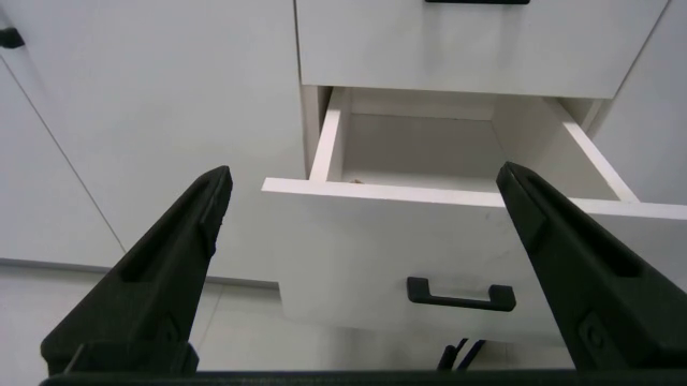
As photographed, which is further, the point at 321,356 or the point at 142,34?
the point at 321,356

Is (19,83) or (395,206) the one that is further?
(19,83)

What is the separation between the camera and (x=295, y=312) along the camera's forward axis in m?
0.394

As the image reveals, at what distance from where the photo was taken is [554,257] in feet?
0.325

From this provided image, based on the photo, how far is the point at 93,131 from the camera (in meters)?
0.481

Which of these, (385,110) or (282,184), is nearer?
(282,184)

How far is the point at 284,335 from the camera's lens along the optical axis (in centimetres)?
68.2

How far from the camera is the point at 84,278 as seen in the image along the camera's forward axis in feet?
2.484

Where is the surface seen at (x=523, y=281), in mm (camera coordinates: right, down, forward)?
(164, 77, 334)

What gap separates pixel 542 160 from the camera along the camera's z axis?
0.481 m

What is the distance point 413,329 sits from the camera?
1.321ft

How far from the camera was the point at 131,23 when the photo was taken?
1.275 ft

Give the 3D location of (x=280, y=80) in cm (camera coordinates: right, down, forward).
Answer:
(-7.8, -13.9, 41.9)

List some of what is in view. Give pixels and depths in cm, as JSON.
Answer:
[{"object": "black bar handle", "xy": [462, 302], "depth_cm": 33.5}]

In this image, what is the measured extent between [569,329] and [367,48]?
36.0 centimetres

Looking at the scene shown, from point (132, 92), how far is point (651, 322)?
51.9cm

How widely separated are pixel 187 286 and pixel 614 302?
9.9 centimetres

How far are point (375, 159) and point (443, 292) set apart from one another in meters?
0.280
